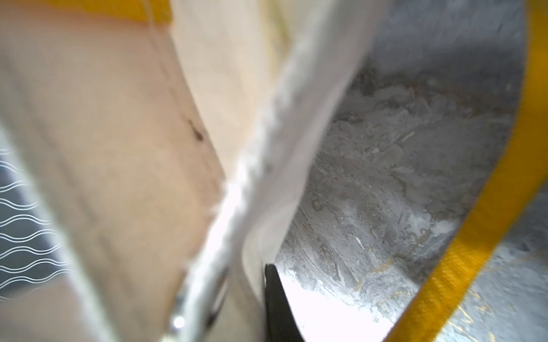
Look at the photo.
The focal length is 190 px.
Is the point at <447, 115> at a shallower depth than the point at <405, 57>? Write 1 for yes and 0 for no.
1
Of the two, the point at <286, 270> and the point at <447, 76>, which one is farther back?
point at <286, 270>
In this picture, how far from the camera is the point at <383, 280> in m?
0.159
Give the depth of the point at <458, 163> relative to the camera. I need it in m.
0.134
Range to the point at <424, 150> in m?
0.149
